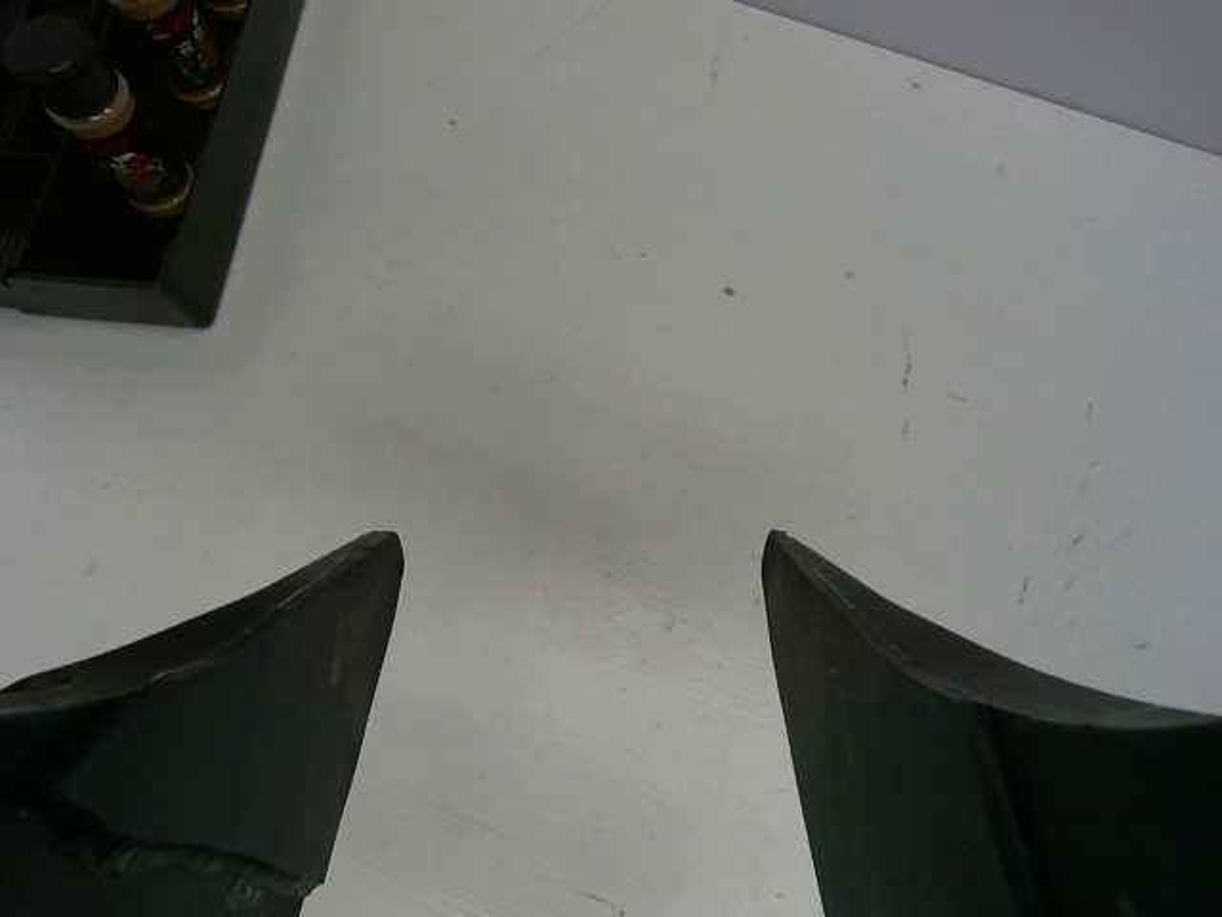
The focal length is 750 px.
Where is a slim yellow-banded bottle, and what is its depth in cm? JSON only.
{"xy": [52, 58], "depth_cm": 34.4}
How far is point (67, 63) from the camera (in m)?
0.343
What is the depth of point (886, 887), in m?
0.086
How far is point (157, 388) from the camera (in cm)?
41.2
